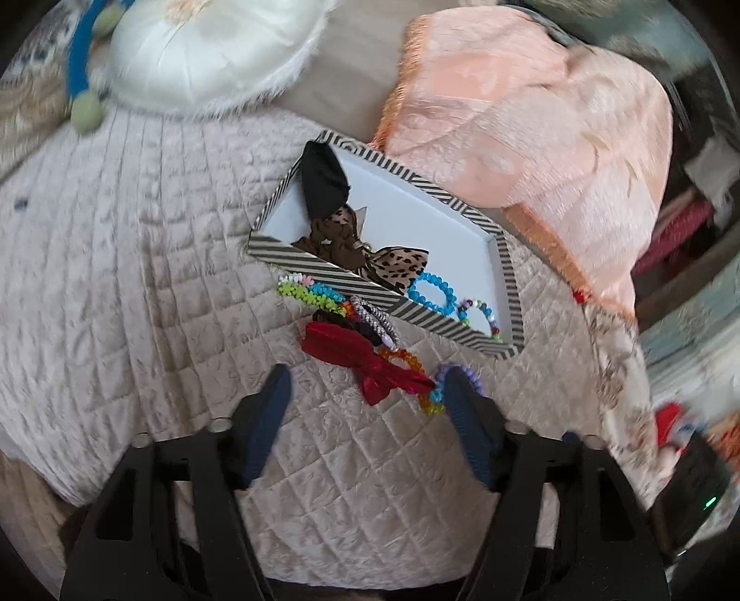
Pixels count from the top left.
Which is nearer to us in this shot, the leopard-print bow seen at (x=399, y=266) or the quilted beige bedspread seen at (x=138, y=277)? quilted beige bedspread
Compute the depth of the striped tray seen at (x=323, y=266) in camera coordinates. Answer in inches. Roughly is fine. 9
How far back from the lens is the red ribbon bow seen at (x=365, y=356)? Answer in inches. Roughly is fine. 8
